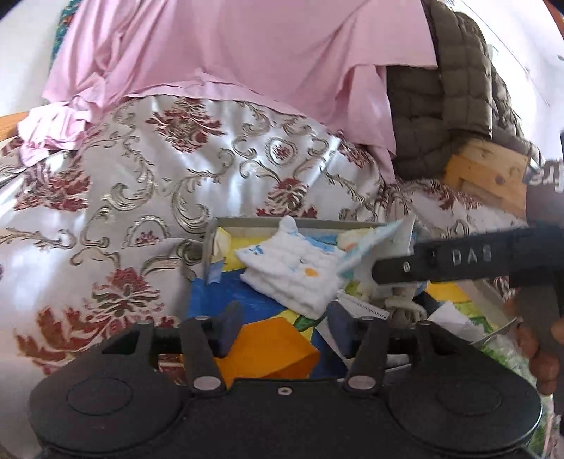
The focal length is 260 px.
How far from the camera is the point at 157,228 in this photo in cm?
30.6

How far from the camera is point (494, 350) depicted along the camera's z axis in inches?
6.35

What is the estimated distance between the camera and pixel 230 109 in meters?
0.497

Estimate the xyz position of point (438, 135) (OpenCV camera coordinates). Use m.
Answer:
(0.398, -0.281, 0.560)

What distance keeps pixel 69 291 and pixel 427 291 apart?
41.2cm

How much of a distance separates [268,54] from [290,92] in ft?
0.503

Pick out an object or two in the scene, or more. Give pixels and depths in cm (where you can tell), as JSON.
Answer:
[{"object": "grey tray", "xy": [254, 221], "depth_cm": 36.1}, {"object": "black bar marked DAS", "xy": [458, 258]}, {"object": "olive quilted jacket", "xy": [441, 106], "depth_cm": 55.1}, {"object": "white quilted cloth", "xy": [293, 272], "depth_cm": 28.0}]

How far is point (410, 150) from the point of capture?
60.8 cm

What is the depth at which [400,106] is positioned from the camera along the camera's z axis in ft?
1.979

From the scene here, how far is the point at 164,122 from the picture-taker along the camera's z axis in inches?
16.82

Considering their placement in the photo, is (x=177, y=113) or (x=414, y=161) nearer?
(x=177, y=113)

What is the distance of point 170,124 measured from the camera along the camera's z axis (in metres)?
0.428

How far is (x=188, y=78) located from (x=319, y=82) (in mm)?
421

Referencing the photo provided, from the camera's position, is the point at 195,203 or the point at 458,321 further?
the point at 195,203

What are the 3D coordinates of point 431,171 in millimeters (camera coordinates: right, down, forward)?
(390, -192, 605)

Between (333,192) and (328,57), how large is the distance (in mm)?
601

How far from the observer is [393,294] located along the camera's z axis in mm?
216

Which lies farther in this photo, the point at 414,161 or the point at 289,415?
the point at 414,161
